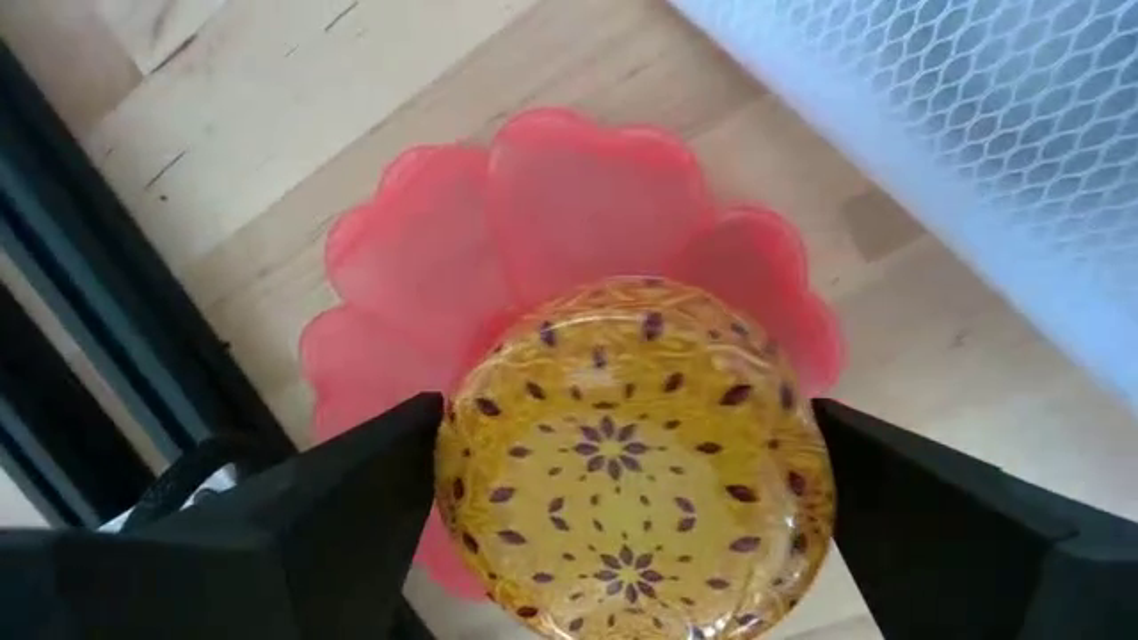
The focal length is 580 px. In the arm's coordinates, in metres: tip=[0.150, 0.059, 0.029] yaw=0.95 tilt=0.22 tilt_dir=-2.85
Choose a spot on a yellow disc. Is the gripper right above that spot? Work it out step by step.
Yellow disc: pixel (633, 452)
Going straight down, the gripper lands at: (627, 426)
Error right in the image ≈ 0.003 m
Error up in the image ≈ 0.007 m (as if seen from straight overhead; perspective puts the point's pixel below the landing spot)
Image right, in the arm's axes = (cos(yaw), sin(yaw)) = (cos(0.95), sin(0.95)) = (0.582, 0.813)
Image up, in the arm's axes = (-sin(yaw), cos(yaw)) = (-0.813, 0.582)
Move = error right · image right + error up · image up = 0.003 · (0.582, 0.813) + 0.007 · (-0.813, 0.582) = (-0.004, 0.007) m
Goal = tip + move = (0.150, 0.059) + (-0.004, 0.007) = (0.146, 0.066) m
Distance to move = √((-0.004)² + 0.007²) = 0.008 m
Lined up (within 0.02 m)? 0.008 < 0.02, so yes
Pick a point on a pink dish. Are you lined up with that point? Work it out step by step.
Pink dish: pixel (532, 212)
Going straight down, the gripper lands at: (627, 426)
Error right in the image ≈ -0.024 m
Error up in the image ≈ 0.039 m
Image right, in the arm's axes = (cos(yaw), sin(yaw)) = (cos(0.95), sin(0.95)) = (0.582, 0.813)
Image up, in the arm's axes = (-sin(yaw), cos(yaw)) = (-0.813, 0.582)
Move = error right · image right + error up · image up = -0.024 · (0.582, 0.813) + 0.039 · (-0.813, 0.582) = (-0.046, 0.003) m
Goal = tip + move = (0.150, 0.059) + (-0.046, 0.003) = (0.104, 0.062) m
Distance to move = √((-0.046)² + 0.003²) = 0.046 m
Lined up (within 0.02 m)? 0.046 ≥ 0.02, so no
